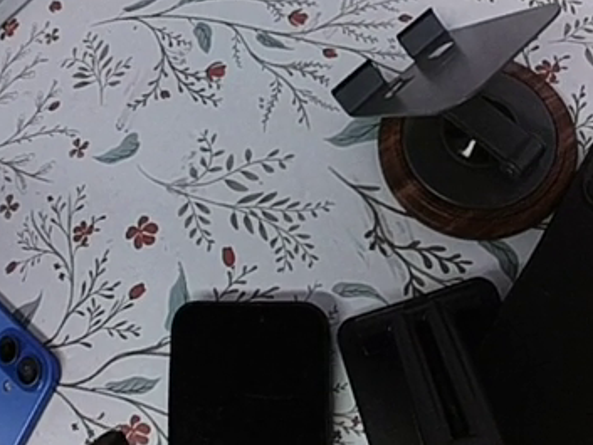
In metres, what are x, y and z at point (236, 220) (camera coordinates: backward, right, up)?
(-0.269, -0.028, 0.001)

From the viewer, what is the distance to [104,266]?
277mm

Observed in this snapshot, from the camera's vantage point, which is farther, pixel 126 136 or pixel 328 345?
pixel 126 136

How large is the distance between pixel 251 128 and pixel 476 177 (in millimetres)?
113

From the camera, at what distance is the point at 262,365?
0.777 feet

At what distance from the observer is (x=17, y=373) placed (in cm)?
25.9

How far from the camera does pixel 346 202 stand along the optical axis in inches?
10.23

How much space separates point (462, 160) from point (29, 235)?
22.8 centimetres

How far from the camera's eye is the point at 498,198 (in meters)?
0.234

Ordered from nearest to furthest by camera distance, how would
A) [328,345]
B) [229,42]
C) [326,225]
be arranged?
[328,345]
[326,225]
[229,42]

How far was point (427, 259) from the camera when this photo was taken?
0.244 metres

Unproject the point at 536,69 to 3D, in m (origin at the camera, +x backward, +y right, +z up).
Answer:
(-0.259, 0.119, 0.075)

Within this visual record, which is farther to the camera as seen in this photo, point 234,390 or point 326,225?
point 326,225

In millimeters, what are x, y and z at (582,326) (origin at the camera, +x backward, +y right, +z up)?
(-209, 114, -44)

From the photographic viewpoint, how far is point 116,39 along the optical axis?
322 millimetres

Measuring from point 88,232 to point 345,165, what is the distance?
13.7 centimetres

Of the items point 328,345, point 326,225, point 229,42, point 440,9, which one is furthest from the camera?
point 229,42

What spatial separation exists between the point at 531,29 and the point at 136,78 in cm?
21.6

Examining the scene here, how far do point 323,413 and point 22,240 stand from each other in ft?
0.612

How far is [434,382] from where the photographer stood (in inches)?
7.36

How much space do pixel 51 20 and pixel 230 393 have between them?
26.5cm

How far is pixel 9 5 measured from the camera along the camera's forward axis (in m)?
0.342

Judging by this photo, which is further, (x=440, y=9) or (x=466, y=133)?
(x=440, y=9)
